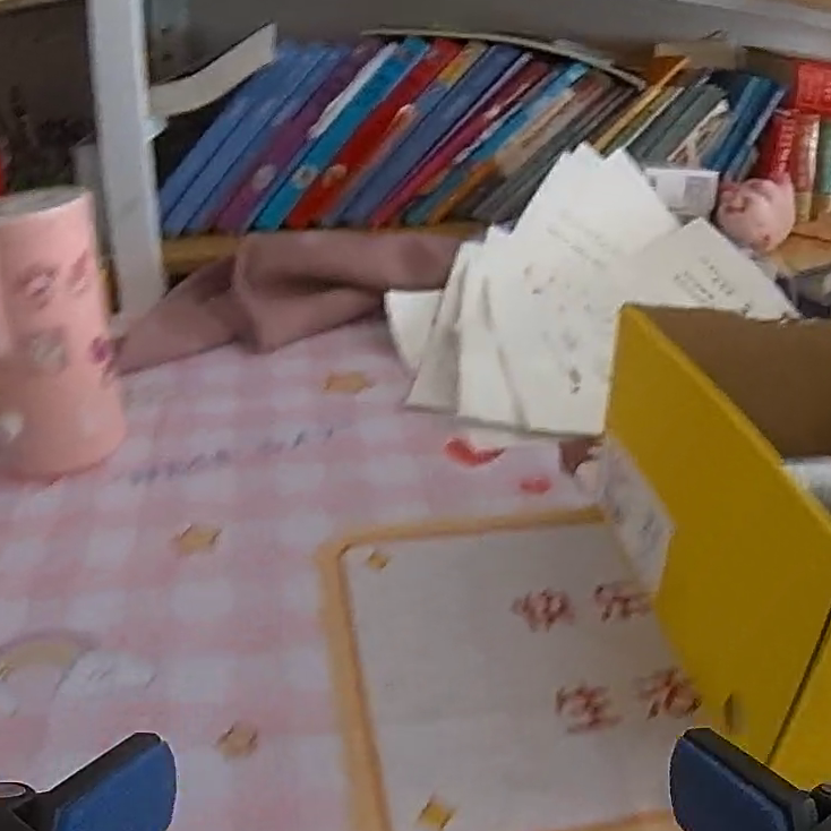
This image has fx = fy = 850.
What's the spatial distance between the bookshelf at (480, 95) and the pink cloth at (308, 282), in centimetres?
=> around 26.7 centimetres
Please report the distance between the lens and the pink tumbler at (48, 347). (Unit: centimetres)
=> around 44.0 centimetres
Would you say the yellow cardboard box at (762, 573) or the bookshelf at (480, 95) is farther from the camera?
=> the bookshelf
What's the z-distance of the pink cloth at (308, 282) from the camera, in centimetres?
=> around 67.4 centimetres
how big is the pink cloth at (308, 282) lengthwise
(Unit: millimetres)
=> around 260 millimetres
